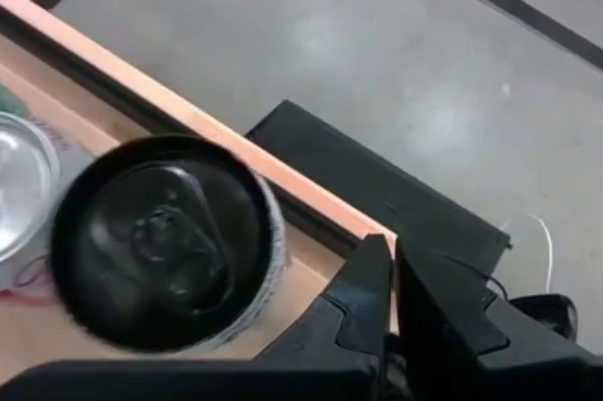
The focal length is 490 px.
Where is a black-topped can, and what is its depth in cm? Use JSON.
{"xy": [164, 245], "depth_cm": 11.8}
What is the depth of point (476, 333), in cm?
6.5
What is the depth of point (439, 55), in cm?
146.5
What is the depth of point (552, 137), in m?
1.411
